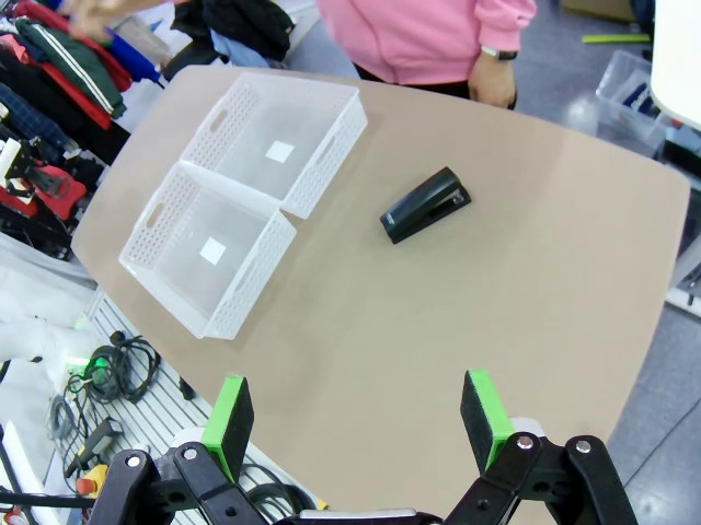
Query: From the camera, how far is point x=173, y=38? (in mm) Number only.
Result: 3440
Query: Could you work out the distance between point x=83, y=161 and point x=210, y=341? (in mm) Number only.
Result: 3214
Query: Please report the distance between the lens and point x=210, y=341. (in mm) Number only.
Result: 592
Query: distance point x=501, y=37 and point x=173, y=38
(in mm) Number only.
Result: 4170
